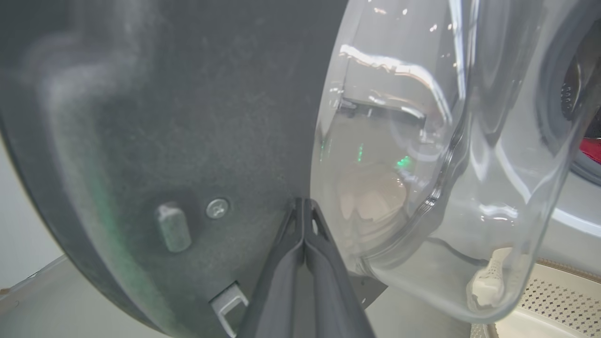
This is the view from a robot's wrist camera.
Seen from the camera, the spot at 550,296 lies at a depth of 381 mm.
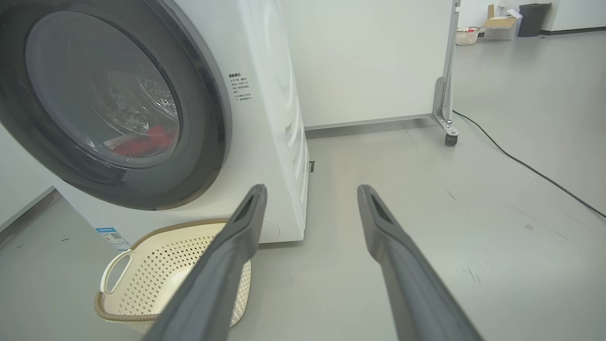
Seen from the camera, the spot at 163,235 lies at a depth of 557 mm.
